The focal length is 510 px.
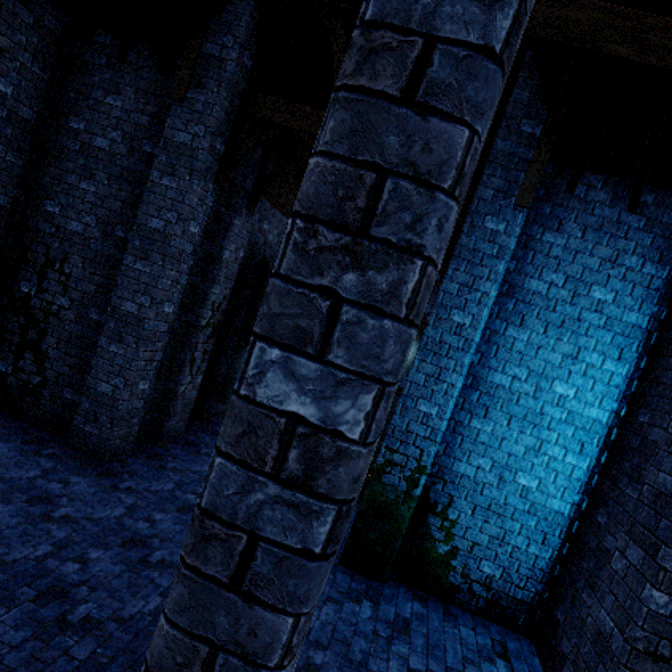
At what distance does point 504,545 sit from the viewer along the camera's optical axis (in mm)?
7879

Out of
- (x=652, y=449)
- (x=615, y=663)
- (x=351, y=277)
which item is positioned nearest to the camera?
(x=351, y=277)

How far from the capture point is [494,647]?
721 cm

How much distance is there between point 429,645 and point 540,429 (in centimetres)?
359

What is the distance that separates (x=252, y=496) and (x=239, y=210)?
9730 mm

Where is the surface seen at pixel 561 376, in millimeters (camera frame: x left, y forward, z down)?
(-3503, 7843, 647)

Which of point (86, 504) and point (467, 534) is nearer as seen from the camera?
point (86, 504)

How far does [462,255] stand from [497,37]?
652cm

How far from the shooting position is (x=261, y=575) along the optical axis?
1.61 meters

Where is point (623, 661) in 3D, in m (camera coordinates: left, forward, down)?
(-2.62, 4.40, 2.97)

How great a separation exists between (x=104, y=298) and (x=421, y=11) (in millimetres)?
8891

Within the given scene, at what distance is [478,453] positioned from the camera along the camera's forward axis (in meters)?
8.02

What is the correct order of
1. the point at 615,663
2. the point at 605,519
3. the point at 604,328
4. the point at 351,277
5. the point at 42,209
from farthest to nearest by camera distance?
the point at 42,209 > the point at 604,328 > the point at 605,519 > the point at 615,663 > the point at 351,277

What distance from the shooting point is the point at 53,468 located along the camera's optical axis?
8017 mm

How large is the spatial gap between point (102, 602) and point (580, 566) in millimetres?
6334

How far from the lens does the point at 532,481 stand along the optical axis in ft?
25.8

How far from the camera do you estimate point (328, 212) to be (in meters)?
1.61

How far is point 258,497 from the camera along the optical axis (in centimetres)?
162

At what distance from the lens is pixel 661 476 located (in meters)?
4.99

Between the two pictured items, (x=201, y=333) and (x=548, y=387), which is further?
(x=201, y=333)

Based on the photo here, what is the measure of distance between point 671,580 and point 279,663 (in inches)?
169

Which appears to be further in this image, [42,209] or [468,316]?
[42,209]

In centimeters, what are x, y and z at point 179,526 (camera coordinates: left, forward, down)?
(237, 756, 290)
